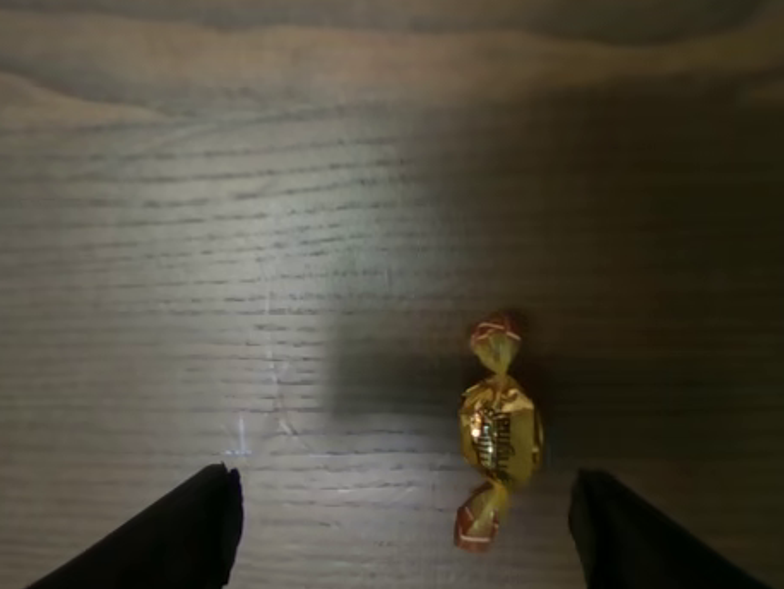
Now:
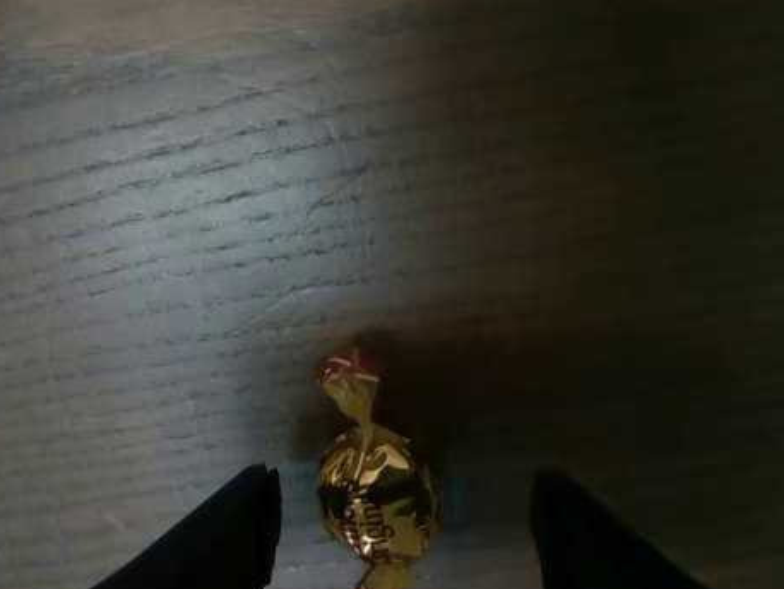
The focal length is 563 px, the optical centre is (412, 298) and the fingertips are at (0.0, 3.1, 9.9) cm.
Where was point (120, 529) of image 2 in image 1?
[288, 435]
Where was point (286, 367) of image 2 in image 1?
[441, 327]
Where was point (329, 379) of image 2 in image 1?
[477, 338]
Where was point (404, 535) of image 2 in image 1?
[521, 457]
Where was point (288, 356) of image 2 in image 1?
[444, 320]
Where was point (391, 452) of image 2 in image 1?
[520, 394]
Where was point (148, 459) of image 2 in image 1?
[322, 384]
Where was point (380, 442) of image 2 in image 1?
[511, 386]
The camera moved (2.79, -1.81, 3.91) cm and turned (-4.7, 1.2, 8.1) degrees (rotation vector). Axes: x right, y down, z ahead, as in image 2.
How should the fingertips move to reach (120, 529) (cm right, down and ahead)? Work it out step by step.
In image 1: (288, 435)
Lens distortion: small
Without the rotation = (288, 435) rotated by (4.7, -1.2, -8.1) degrees = (295, 404)
Parallax in x = 295 - 120 = 175 px
Pixels from centre = 295 - 412 = -117 px
Depth = (focal length * move right - pixels from centre * move ahead) / parallax = (563 * 2.79 - (-117) * 3.91) / 175 = (1570.77 - (-457.47)) / 175 = 2028.24 / 175 = 11.6 cm
Right of the camera = (x - centre x) * depth / focal length = (120 - 412) * 11.6 / 563 = -6.0 cm
Down from the camera = (y - centre y) * depth / focal length = (529 - 298) * 11.6 / 563 = 4.8 cm
From the fingertips = (right, down, depth) - fingertips = (-6.0, 4.8, 11.6) - (0.0, 3.1, 9.9) = (-6.0, 1.7, 1.7) cm
Would the fingertips close on that exact spot? no
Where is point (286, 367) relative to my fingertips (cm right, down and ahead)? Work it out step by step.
In image 1: (441, 327)
Lens distortion: small
Without the rotation = (441, 327) rotated by (4.7, -1.2, -8.1) degrees = (430, 277)
Parallax in x = 430 - 286 = 144 px
Pixels from centre = 430 - 412 = 18 px
Depth = (focal length * move right - pixels from centre * move ahead) / parallax = (563 * 2.79 - 18 * 3.91) / 144 = (1570.77 - 70.38) / 144 = 1500.39 / 144 = 10.4 cm
Right of the camera = (x - centre x) * depth / focal length = (286 - 412) * 10.4 / 563 = -2.3 cm
Down from the camera = (y - centre y) * depth / focal length = (367 - 298) * 10.4 / 563 = 1.3 cm
From the fingertips = (right, down, depth) - fingertips = (-2.3, 1.3, 10.4) - (0.0, 3.1, 9.9) = (-2.3, -1.8, 0.5) cm
Would the fingertips close on that exact spot? maybe
